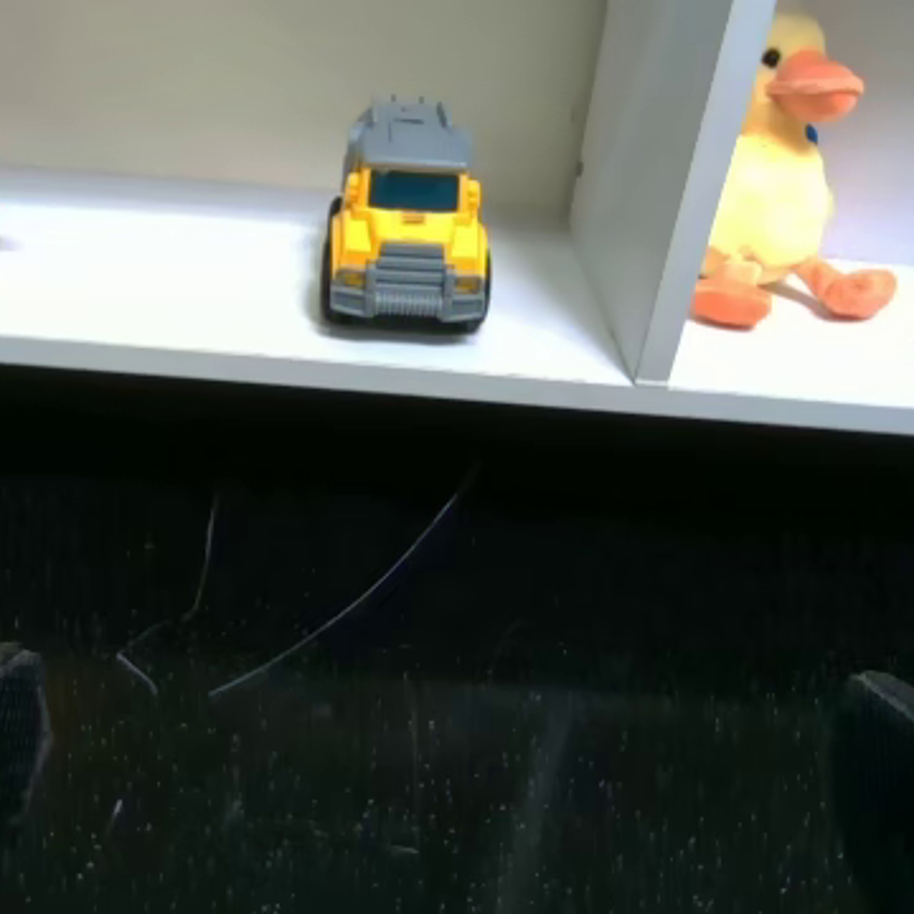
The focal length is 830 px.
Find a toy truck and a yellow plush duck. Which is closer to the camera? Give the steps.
Toy truck: at (407, 242), depth ≈ 28.1 cm
Yellow plush duck: at (775, 206), depth ≈ 34.2 cm
Comparison: 28.1 < 34.2
Closer to the camera: toy truck
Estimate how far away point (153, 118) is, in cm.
43.3
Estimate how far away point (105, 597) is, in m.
0.316
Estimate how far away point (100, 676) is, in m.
0.284
